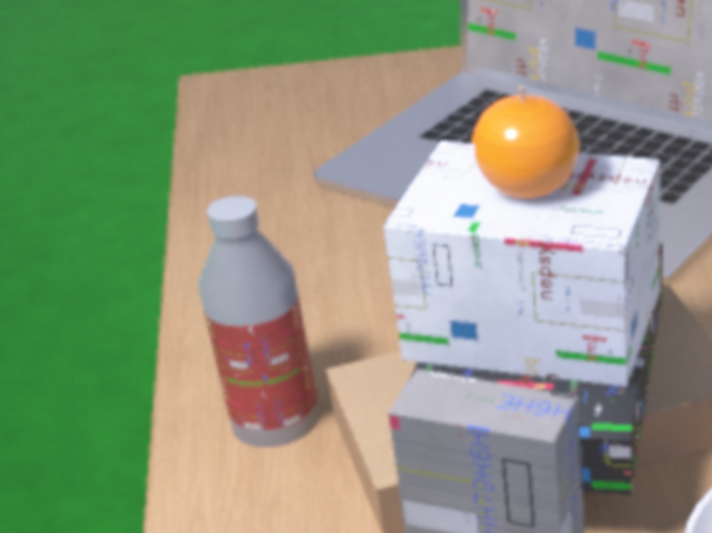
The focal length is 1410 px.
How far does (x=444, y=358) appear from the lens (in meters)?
0.878

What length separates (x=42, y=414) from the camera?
7.163 feet

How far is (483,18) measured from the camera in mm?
1385

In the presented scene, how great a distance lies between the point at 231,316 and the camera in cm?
92.3

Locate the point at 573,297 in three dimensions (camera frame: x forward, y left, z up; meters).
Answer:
(0.818, -0.126, -0.017)

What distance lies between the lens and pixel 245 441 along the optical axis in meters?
0.983

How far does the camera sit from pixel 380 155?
1293mm

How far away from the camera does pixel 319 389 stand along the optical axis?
102.6cm

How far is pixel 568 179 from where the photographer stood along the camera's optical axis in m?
0.861

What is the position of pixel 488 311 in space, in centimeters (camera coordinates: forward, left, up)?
(84.7, -7.8, -2.7)

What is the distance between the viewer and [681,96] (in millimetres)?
1273
